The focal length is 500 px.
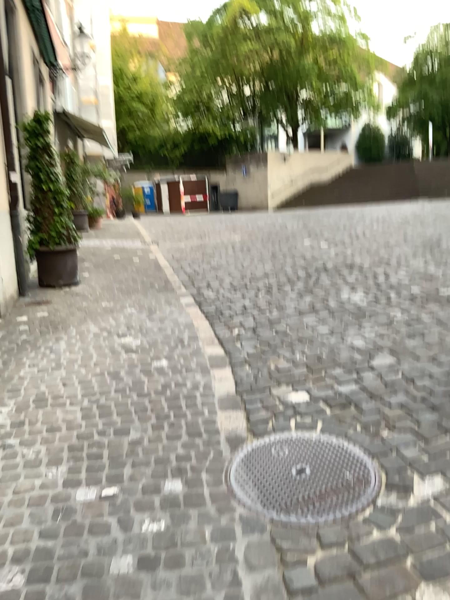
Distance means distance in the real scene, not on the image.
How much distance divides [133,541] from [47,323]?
3.21m

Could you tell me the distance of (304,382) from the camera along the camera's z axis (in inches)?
134

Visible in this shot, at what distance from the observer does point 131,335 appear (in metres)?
4.42

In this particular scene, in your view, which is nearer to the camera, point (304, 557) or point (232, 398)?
point (304, 557)

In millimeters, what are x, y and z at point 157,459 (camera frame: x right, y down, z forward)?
(-350, 819, 2543)

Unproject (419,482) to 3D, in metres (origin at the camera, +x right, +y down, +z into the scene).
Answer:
(0.88, 0.84, 2.27)

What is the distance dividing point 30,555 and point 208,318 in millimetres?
3147

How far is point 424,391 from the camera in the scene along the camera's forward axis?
3.11 m

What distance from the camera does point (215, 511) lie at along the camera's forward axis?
2.17 m

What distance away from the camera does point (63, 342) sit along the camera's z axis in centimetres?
427

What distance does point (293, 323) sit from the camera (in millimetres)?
4676

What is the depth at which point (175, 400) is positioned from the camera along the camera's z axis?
3.16 m

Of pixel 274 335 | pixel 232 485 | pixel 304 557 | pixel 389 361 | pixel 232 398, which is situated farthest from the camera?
pixel 274 335

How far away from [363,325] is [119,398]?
2322mm

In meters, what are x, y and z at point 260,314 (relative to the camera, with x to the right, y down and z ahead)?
(0.34, 0.16, 4.98)

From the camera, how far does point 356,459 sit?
2484 mm

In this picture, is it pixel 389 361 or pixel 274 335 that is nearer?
pixel 389 361

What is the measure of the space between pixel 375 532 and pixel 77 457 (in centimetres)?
147

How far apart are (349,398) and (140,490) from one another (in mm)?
1453

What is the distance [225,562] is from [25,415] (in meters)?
1.66

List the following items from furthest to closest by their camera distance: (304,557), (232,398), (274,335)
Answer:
(274,335)
(232,398)
(304,557)

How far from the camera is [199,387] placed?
133 inches
